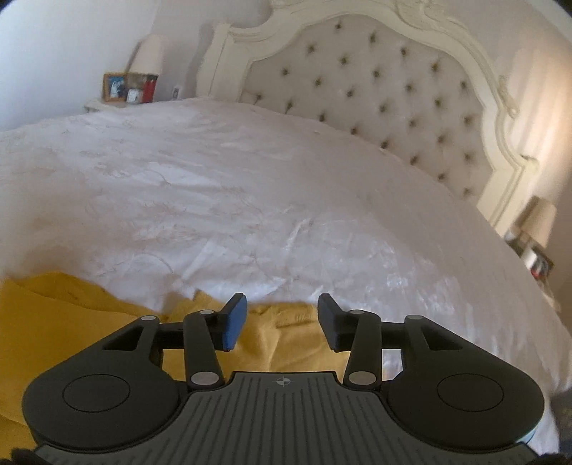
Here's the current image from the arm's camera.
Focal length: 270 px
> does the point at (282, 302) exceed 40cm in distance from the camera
no
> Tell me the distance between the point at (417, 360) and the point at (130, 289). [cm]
25.3
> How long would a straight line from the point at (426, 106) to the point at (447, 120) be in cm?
11.0
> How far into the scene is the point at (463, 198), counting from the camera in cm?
98.1
